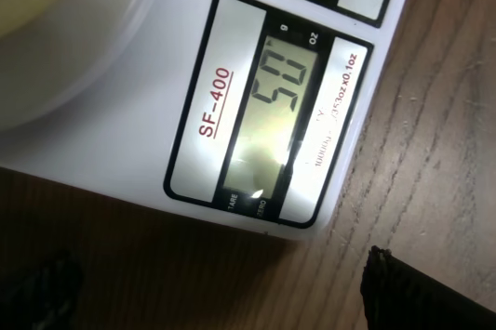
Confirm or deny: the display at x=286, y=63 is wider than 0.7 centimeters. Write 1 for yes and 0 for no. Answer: 1
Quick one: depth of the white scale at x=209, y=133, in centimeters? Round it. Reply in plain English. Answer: In camera coordinates, the white scale at x=209, y=133 has a depth of 10 centimeters.
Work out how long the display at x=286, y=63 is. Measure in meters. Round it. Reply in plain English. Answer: In real life, the display at x=286, y=63 is about 0.05 meters long.
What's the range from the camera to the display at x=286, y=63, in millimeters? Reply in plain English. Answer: The camera sees the display at x=286, y=63 at a depth of 99 millimeters.
